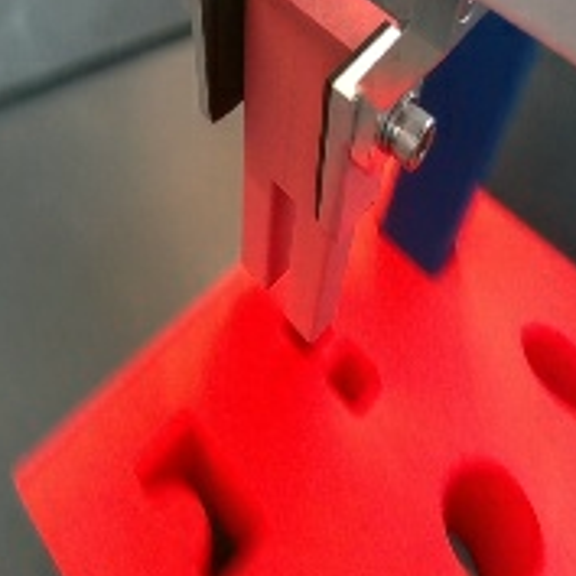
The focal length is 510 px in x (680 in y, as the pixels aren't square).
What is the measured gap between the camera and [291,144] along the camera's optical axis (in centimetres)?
14.6

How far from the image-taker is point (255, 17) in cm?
13.3

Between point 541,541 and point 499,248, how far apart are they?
0.105 metres

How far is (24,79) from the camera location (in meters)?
0.328

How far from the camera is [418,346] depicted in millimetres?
219

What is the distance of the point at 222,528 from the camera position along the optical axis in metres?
0.198

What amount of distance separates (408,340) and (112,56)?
0.271 metres

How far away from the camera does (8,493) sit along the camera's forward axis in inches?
8.44

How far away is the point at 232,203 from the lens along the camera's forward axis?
1.021 ft

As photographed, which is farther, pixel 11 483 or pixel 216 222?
pixel 216 222

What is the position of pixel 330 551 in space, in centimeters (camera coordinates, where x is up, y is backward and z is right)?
(-6.6, -17.4, 1.4)

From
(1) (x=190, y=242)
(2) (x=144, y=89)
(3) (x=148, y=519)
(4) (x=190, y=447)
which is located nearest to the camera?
(3) (x=148, y=519)

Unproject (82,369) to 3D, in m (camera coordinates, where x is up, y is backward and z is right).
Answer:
(-0.030, -0.246, -0.101)

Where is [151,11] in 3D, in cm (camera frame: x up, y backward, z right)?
(15.9, -37.3, -10.4)

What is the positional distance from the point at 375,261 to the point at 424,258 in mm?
22

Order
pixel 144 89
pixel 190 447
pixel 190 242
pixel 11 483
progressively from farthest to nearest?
pixel 144 89 > pixel 190 242 > pixel 11 483 > pixel 190 447

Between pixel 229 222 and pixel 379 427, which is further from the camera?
pixel 229 222

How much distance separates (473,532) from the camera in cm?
21.5

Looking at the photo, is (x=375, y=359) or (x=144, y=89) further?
(x=144, y=89)

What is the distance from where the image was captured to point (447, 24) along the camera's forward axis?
95 millimetres

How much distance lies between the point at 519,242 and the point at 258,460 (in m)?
0.158

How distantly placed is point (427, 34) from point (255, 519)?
13.4 centimetres

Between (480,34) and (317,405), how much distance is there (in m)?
0.117
